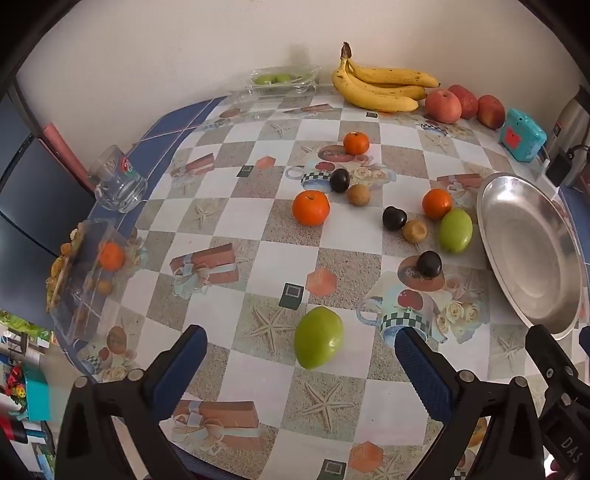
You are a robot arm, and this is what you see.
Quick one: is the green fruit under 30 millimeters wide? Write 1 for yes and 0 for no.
0
